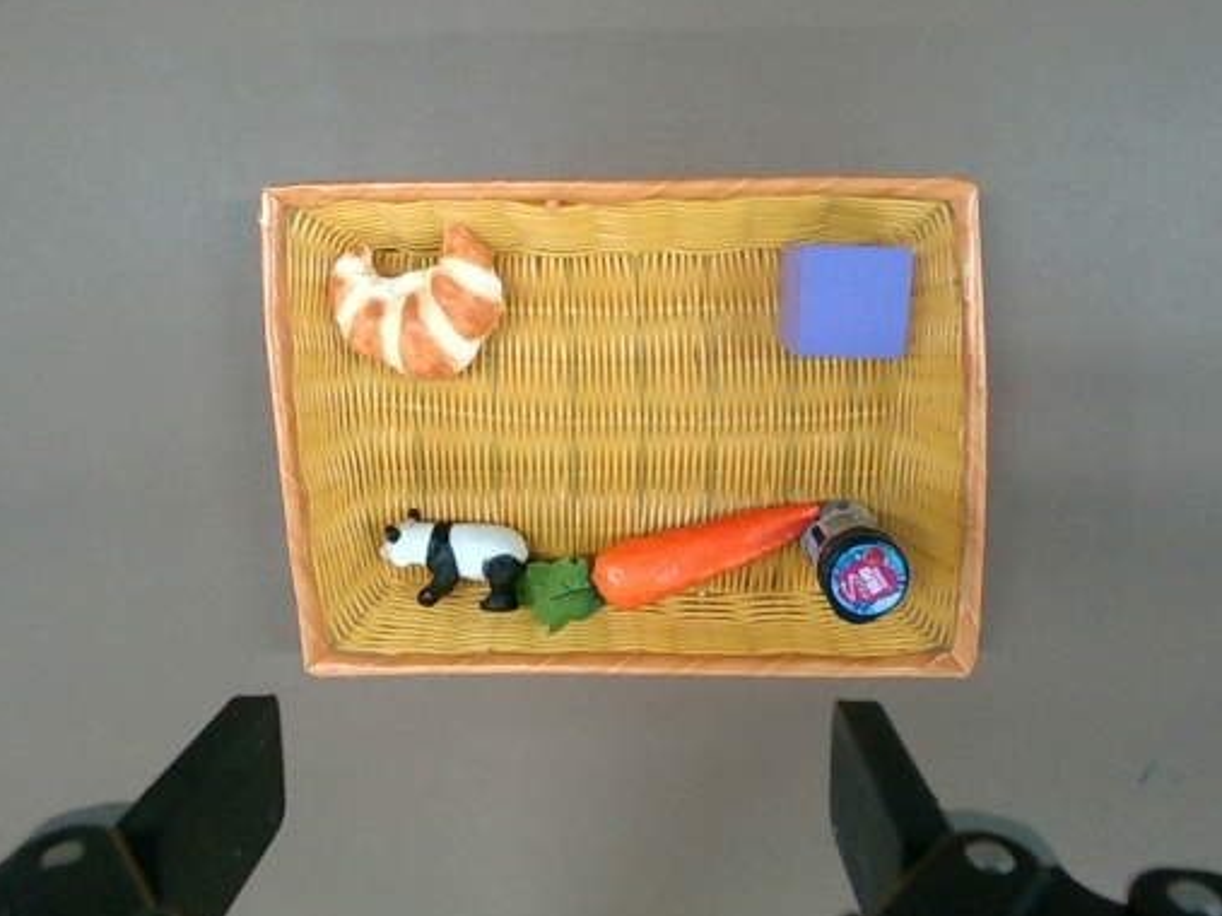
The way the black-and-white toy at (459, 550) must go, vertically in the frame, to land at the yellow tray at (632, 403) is up.
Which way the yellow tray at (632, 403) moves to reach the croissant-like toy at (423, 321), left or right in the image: left.
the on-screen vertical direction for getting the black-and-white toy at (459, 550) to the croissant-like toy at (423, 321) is up
